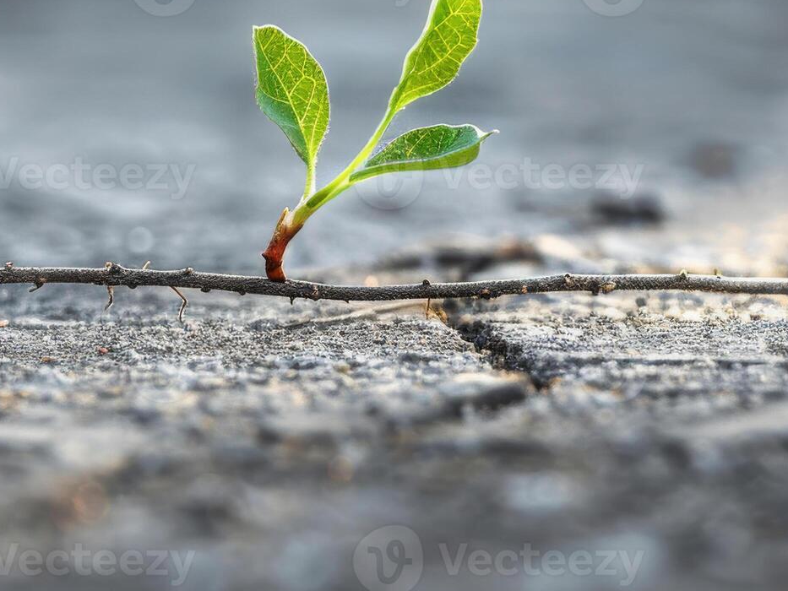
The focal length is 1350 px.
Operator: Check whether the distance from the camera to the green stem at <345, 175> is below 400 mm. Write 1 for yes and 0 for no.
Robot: 1
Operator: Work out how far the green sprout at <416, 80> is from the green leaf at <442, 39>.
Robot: 7 mm.
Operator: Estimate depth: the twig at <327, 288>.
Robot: 181 mm.
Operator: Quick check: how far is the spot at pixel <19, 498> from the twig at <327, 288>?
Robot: 62 mm.
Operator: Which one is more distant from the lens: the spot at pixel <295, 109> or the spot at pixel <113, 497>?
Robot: The spot at pixel <295, 109>.
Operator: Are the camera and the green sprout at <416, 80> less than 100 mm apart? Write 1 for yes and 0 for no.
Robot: 0
